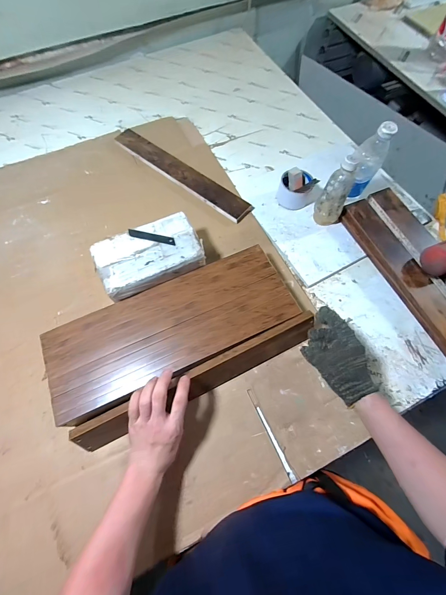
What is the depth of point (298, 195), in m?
0.66
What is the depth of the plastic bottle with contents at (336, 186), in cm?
62.2
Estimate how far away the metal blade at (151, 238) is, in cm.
55.6
